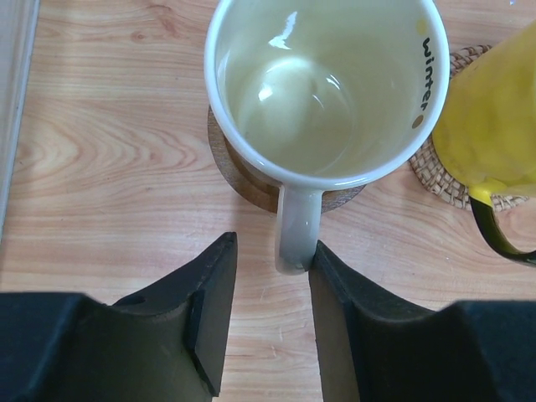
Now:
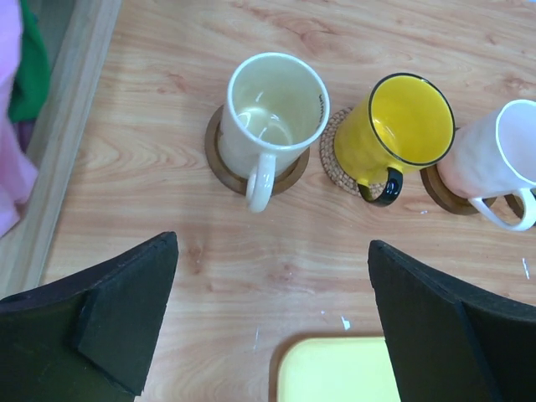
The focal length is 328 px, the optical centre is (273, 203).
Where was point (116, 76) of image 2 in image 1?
[65, 15]
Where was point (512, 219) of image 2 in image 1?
out of view
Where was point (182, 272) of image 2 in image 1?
hidden
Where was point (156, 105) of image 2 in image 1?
[130, 62]
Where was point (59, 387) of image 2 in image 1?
on the gripper
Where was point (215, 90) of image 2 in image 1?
hidden
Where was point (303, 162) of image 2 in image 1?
hidden
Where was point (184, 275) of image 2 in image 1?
hidden
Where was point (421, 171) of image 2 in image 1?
out of view
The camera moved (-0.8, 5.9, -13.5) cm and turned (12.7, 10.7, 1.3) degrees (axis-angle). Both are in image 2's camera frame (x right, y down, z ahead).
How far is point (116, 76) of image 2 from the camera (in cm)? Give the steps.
In image 1: (65, 15)
Lens distortion: small
Corrected for the turn = (65, 15) rotated by (-12.7, -10.7, -1.3) degrees = (-9, 88)
Shift in x = -9 - 116 = -125 px
Pixels from centre = -9 - 273 = -282 px
Depth = (focal length · move right - pixels from centre · move ahead) / shift = (328 · (-0.8) - (-282) · (-13.5)) / (-125) = (-262.4 - 3807) / (-125) = -4069.4 / (-125) = 32.6 cm
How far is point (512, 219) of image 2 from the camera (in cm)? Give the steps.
In image 1: out of view, so can't triangulate
Estimated depth ≈ 41.1 cm
